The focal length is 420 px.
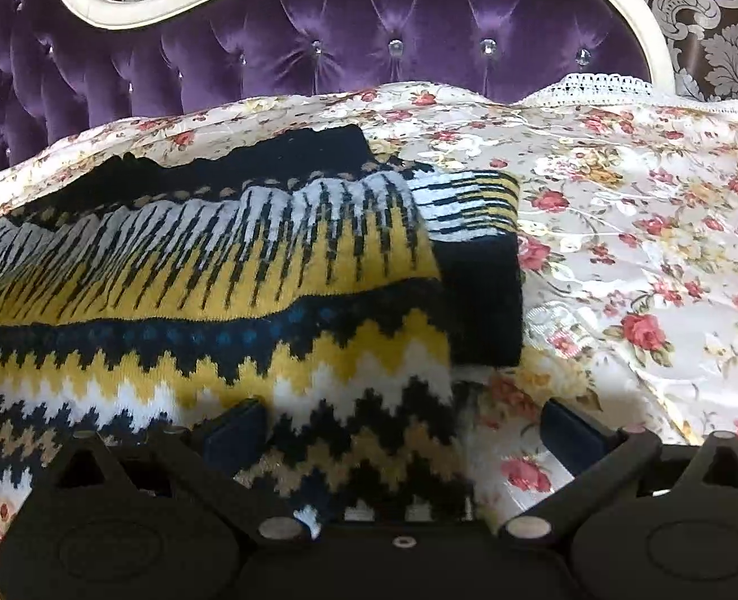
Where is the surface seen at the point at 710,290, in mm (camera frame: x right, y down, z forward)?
(168, -6, 158)

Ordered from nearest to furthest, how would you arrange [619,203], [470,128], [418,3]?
[619,203] → [470,128] → [418,3]

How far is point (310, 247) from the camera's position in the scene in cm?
16.8

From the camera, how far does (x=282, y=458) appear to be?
0.392ft

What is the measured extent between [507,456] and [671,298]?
0.11 m

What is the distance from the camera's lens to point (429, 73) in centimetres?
38.1

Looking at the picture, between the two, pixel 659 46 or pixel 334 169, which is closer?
pixel 334 169

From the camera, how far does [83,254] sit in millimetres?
197

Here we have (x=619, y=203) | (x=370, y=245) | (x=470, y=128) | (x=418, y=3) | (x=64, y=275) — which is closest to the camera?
(x=370, y=245)

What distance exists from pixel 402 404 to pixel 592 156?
9.22 inches

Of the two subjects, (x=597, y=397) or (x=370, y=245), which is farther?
(x=370, y=245)

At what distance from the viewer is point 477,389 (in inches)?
5.53

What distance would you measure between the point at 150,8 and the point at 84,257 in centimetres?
44.2

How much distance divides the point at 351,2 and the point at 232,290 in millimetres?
353

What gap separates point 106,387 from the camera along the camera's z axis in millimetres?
140

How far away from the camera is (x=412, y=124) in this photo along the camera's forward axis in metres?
0.31

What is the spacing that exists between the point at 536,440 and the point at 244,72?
0.47 meters

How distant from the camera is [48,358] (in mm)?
147

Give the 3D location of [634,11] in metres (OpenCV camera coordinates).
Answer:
(0.273, -0.314, 0.302)

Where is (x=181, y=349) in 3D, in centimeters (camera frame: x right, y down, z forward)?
(-7.0, 1.8, 14.6)

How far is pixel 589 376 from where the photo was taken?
0.457ft

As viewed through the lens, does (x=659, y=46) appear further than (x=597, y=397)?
Yes

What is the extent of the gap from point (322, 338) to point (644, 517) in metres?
0.11
